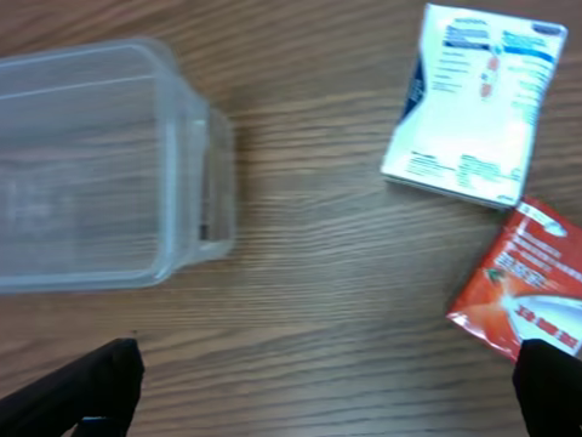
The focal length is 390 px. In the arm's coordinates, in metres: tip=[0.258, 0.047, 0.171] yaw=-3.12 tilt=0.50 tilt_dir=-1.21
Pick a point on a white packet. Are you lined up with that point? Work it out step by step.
White packet: pixel (479, 103)
Going straight down, the gripper lands at: (371, 277)
Offset right in the image: about 0.065 m
Offset up in the image: about 0.108 m
Image right, in the arm's axes = (cos(yaw), sin(yaw)) = (cos(-3.12), sin(-3.12)) = (-1.000, -0.022)
Image up, in the arm's axes = (-sin(yaw), cos(yaw)) = (0.022, -1.000)
Move = offset right * image right + offset up * image up = 0.065 * (-1.000, -0.022) + 0.108 * (0.022, -1.000) = (-0.063, -0.109) m
Goal = tip + move = (0.258, 0.047) + (-0.063, -0.109) = (0.195, -0.062) m
Distance to move = sqrt((-0.063)^2 + (-0.109)^2) = 0.126 m
Lined up (within 0.02 m)? 0.126 >= 0.02, so no
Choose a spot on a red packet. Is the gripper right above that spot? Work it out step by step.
Red packet: pixel (543, 282)
Going straight down, the gripper lands at: (371, 277)
Offset right in the image: about 0.102 m
Offset up in the image: about 0.004 m
Image right, in the arm's axes = (cos(yaw), sin(yaw)) = (cos(-3.12), sin(-3.12)) = (-1.000, -0.022)
Image up, in the arm's axes = (-sin(yaw), cos(yaw)) = (0.022, -1.000)
Move = offset right * image right + offset up * image up = 0.102 * (-1.000, -0.022) + 0.004 * (0.022, -1.000) = (-0.102, -0.006) m
Goal = tip + move = (0.258, 0.047) + (-0.102, -0.006) = (0.156, 0.041) m
Distance to move = sqrt((-0.102)^2 + (-0.006)^2) = 0.102 m
Lined up (within 0.02 m)? 0.102 >= 0.02, so no
